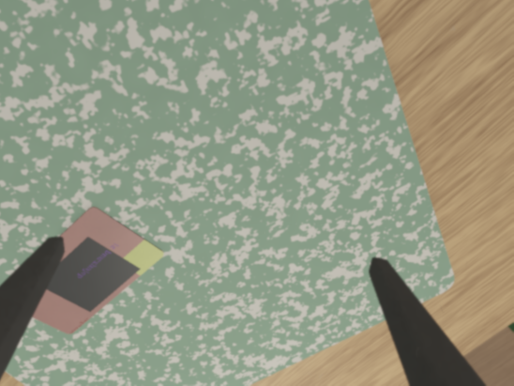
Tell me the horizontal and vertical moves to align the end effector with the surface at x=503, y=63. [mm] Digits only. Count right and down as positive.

(+146, -13)

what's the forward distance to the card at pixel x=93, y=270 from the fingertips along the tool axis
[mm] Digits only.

111

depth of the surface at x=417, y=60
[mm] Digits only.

238

